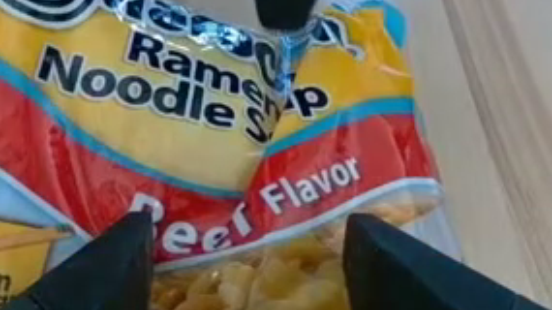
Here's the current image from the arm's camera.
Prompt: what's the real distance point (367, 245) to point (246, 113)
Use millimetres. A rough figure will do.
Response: 37 mm

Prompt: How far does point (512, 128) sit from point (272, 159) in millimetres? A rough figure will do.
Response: It's about 93 mm.

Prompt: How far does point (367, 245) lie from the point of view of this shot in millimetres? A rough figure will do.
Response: Estimated at 98 mm.

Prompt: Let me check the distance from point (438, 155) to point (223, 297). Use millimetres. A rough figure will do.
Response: Roughly 86 mm in a straight line.

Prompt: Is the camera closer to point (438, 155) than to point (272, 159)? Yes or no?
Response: no

